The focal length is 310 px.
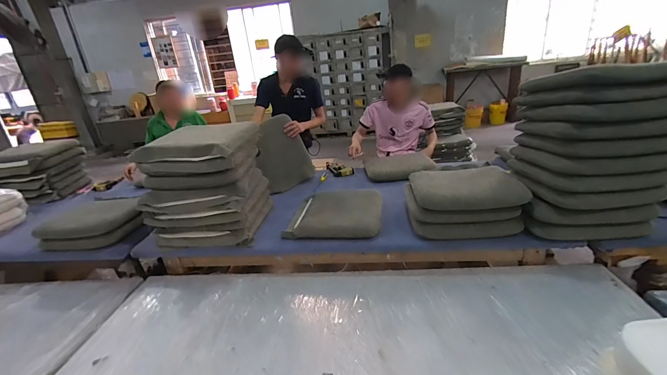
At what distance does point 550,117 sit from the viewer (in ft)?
4.210

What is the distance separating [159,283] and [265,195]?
0.637m

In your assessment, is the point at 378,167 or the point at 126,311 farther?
the point at 378,167

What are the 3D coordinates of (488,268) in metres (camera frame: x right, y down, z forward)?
(0.665, 0.345, 1.347)

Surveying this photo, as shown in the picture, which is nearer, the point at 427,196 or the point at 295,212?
the point at 427,196

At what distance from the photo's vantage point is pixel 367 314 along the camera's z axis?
1.168 metres

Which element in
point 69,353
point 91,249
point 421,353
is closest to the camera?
point 421,353

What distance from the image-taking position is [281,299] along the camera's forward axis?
1315 millimetres

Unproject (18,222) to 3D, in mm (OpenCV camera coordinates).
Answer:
(-1909, 212, 1909)

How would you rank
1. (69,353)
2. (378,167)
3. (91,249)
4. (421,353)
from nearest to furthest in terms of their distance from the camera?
(421,353) < (69,353) < (91,249) < (378,167)

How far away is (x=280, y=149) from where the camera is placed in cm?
198.8

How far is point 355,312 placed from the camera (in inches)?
46.51

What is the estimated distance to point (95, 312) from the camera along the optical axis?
1322 millimetres

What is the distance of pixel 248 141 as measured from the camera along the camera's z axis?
4.869 feet

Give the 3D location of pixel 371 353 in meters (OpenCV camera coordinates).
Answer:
(0.122, 0.536, 1.017)

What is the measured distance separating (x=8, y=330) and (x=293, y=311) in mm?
1149

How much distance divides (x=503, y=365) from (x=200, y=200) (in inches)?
48.78

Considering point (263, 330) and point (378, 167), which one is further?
point (378, 167)

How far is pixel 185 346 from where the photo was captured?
110.9cm

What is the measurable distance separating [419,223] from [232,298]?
86.1cm

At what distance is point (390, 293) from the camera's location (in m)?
1.263

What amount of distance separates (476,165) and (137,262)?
5.832 ft

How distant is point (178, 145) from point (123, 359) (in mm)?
801
